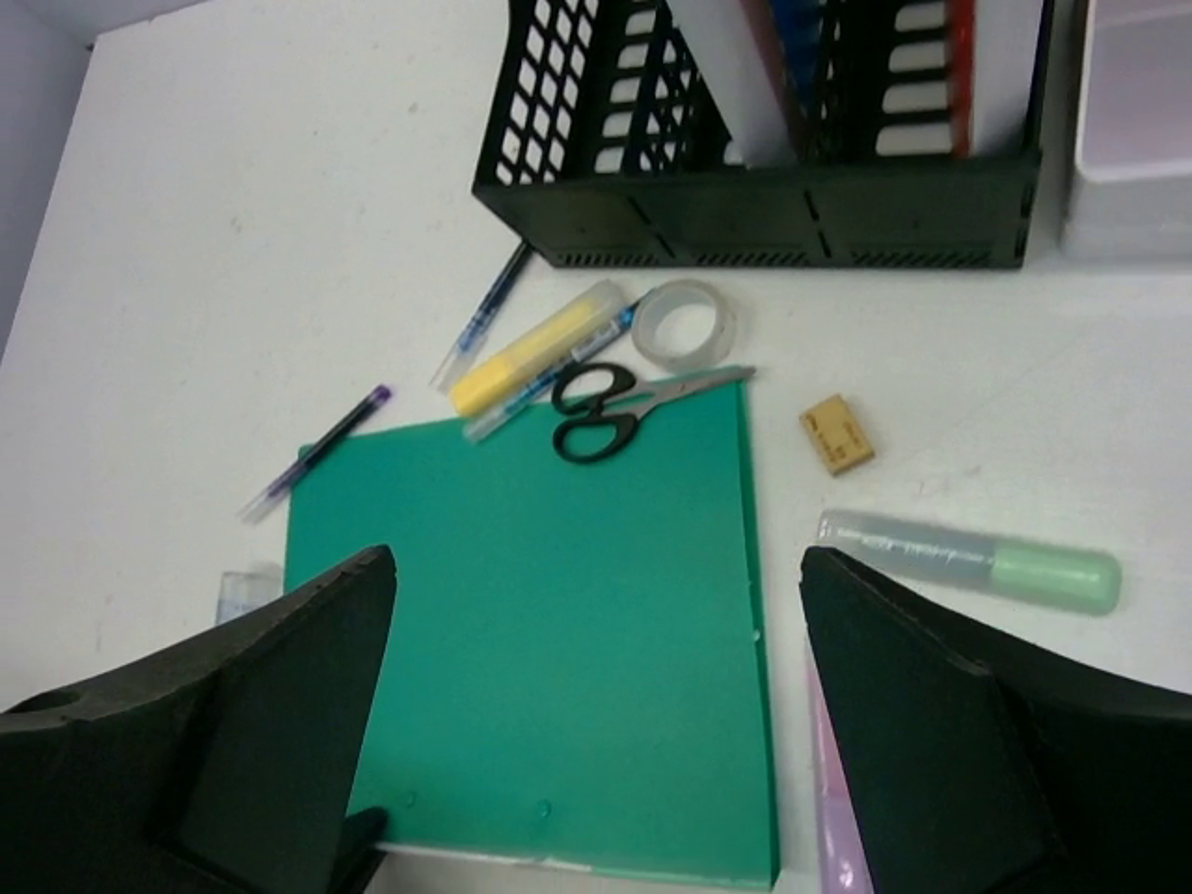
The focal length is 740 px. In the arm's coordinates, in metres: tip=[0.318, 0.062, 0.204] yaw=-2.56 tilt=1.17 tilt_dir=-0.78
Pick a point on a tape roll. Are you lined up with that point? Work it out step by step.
Tape roll: pixel (684, 293)
Going straight down, the gripper lands at: (802, 617)
Error right in the image: about -0.044 m
Error up in the image: about 0.169 m
Image right, in the arm's axes = (cos(yaw), sin(yaw)) = (cos(-2.56), sin(-2.56)) = (-0.836, -0.549)
Image up, in the arm's axes = (-sin(yaw), cos(yaw)) = (0.549, -0.836)
Move = error right * image right + error up * image up = -0.044 * (-0.836, -0.549) + 0.169 * (0.549, -0.836) = (0.130, -0.117) m
Target = tip + move = (0.318, 0.062) + (0.130, -0.117) = (0.448, -0.055) m
Distance to move = sqrt(0.130^2 + (-0.117)^2) = 0.175 m
Lined up (within 0.02 m)? 0.175 >= 0.02, so no
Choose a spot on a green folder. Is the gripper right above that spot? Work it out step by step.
Green folder: pixel (572, 708)
Going straight down, the gripper lands at: (802, 617)
Error right in the image: about -0.118 m
Error up in the image: about -0.042 m
Image right, in the arm's axes = (cos(yaw), sin(yaw)) = (cos(-2.56), sin(-2.56)) = (-0.836, -0.549)
Image up, in the arm's axes = (-sin(yaw), cos(yaw)) = (0.549, -0.836)
Move = error right * image right + error up * image up = -0.118 * (-0.836, -0.549) + (-0.042) * (0.549, -0.836) = (0.076, 0.100) m
Target = tip + move = (0.318, 0.062) + (0.076, 0.100) = (0.394, 0.162) m
Distance to move = sqrt(0.076^2 + 0.100^2) = 0.126 m
Lined up (within 0.02 m)? 0.126 >= 0.02, so no
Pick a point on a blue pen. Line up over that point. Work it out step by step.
Blue pen: pixel (487, 423)
Going straight down, the gripper lands at: (802, 617)
Error right in the image: about -0.171 m
Error up in the image: about 0.116 m
Image right, in the arm's axes = (cos(yaw), sin(yaw)) = (cos(-2.56), sin(-2.56)) = (-0.836, -0.549)
Image up, in the arm's axes = (-sin(yaw), cos(yaw)) = (0.549, -0.836)
Move = error right * image right + error up * image up = -0.171 * (-0.836, -0.549) + 0.116 * (0.549, -0.836) = (0.207, -0.003) m
Target = tip + move = (0.318, 0.062) + (0.207, -0.003) = (0.525, 0.059) m
Distance to move = sqrt(0.207^2 + (-0.003)^2) = 0.207 m
Lined up before the move (within 0.02 m)? 0.207 >= 0.02, so no
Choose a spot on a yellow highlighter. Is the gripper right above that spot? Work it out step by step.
Yellow highlighter: pixel (507, 371)
Going straight down, the gripper lands at: (802, 617)
Error right in the image: about -0.150 m
Error up in the image: about 0.142 m
Image right, in the arm's axes = (cos(yaw), sin(yaw)) = (cos(-2.56), sin(-2.56)) = (-0.836, -0.549)
Image up, in the arm's axes = (-sin(yaw), cos(yaw)) = (0.549, -0.836)
Move = error right * image right + error up * image up = -0.150 * (-0.836, -0.549) + 0.142 * (0.549, -0.836) = (0.203, -0.036) m
Target = tip + move = (0.318, 0.062) + (0.203, -0.036) = (0.521, 0.026) m
Distance to move = sqrt(0.203^2 + (-0.036)^2) = 0.206 m
Lined up (within 0.02 m)? 0.206 >= 0.02, so no
